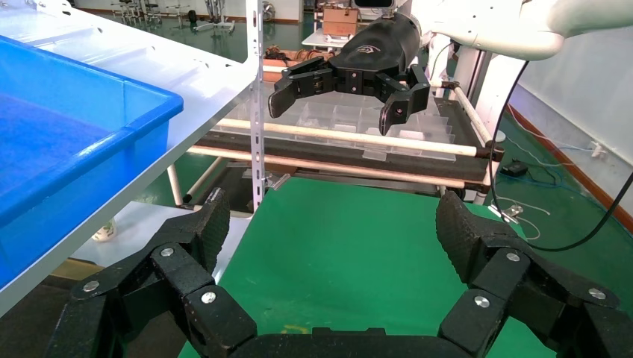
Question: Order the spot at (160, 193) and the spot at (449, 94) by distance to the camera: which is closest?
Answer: Comparing the spot at (160, 193) and the spot at (449, 94), the smaller distance from the camera belongs to the spot at (449, 94).

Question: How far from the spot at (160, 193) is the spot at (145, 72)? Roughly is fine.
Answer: Measured point to point, the spot at (145, 72) and the spot at (160, 193) are 146 cm apart.

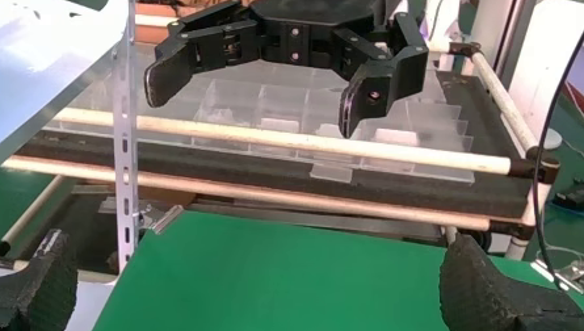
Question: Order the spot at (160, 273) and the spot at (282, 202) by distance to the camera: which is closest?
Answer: Comparing the spot at (160, 273) and the spot at (282, 202), the smaller distance from the camera belongs to the spot at (160, 273).

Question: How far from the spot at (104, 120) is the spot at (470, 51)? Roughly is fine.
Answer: Measured point to point, the spot at (470, 51) and the spot at (104, 120) are 97 cm apart.

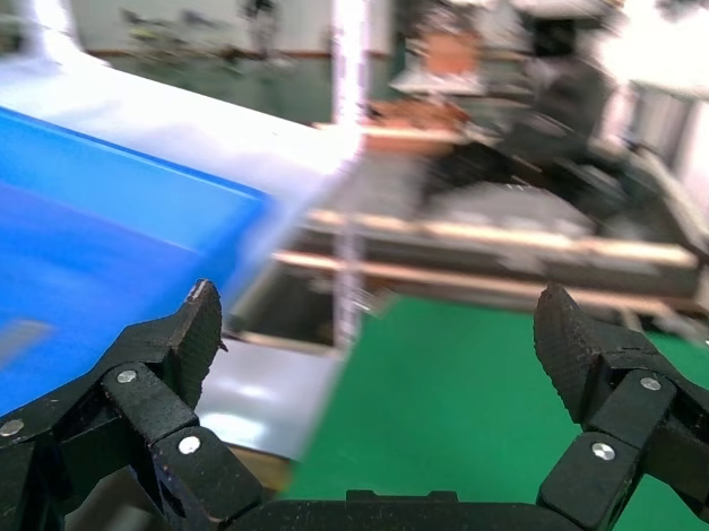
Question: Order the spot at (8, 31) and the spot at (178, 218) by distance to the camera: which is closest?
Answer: Comparing the spot at (8, 31) and the spot at (178, 218), the smaller distance from the camera belongs to the spot at (178, 218).

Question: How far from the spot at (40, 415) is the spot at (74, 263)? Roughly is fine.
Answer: Measured point to point, the spot at (74, 263) and the spot at (40, 415) are 36 cm apart.

